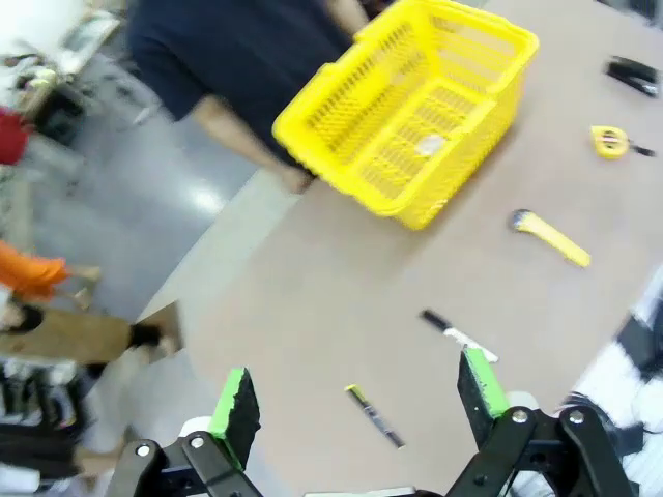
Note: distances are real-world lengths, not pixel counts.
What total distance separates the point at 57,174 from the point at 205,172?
155.8 cm

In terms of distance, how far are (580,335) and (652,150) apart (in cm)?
37.5

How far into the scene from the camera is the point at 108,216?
246.9 centimetres

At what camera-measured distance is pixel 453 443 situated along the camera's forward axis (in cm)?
50.3

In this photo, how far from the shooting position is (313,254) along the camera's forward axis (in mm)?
681

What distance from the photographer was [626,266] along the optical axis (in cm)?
46.8

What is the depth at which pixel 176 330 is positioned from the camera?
75.15 inches

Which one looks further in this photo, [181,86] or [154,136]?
[154,136]

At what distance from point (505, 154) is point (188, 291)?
1.788 meters

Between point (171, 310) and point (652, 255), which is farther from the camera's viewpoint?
point (171, 310)

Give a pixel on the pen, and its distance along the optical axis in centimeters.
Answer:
[375,417], 55.6 centimeters

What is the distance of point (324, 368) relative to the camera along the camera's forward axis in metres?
0.612

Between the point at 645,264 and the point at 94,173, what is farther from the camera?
the point at 94,173

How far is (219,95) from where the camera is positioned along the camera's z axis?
0.690 m

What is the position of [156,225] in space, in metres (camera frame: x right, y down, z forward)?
(-1.146, -0.252, 2.202)

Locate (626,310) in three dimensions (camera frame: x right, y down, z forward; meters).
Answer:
(0.447, 0.070, 0.452)

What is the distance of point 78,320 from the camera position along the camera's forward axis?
147.5cm

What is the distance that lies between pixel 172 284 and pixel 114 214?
37.69 inches
